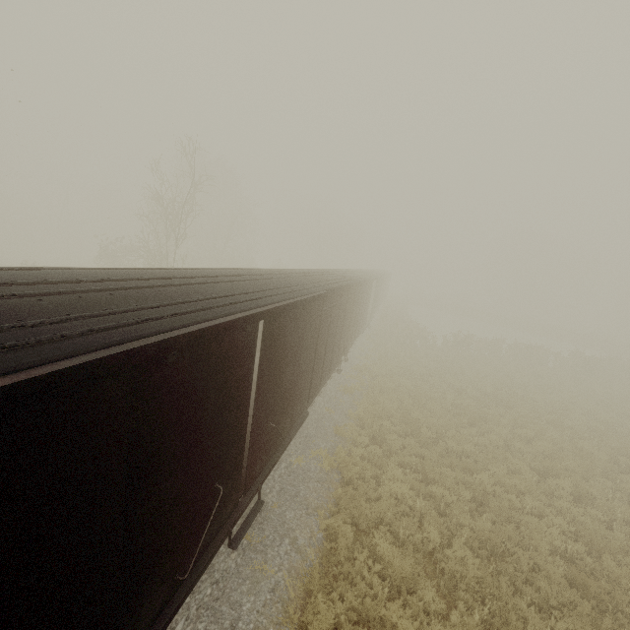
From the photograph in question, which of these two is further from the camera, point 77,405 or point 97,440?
point 97,440

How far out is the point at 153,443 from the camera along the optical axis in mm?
3033

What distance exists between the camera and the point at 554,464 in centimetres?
1066

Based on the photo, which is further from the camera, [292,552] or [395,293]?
[395,293]

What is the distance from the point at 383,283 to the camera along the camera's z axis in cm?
3406

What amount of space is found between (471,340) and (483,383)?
10.2 meters

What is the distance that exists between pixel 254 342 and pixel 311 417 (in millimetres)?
7320

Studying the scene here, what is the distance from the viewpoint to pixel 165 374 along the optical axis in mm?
3023

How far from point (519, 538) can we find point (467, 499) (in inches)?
53.9

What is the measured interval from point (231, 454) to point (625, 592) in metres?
8.39

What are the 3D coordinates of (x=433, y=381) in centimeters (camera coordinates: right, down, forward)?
(655, 367, 1739)

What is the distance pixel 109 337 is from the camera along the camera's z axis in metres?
2.45

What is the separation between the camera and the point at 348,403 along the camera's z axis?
1330 cm

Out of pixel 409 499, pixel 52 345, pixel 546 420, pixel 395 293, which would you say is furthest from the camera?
pixel 395 293

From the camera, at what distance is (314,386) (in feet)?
32.2

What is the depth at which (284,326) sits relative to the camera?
6.05 metres

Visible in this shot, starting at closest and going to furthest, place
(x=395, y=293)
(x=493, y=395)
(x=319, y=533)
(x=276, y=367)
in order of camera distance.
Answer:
(x=276, y=367), (x=319, y=533), (x=493, y=395), (x=395, y=293)

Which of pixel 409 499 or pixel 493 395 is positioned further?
pixel 493 395

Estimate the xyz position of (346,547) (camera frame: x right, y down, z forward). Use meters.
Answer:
(0.69, 5.16, 6.99)
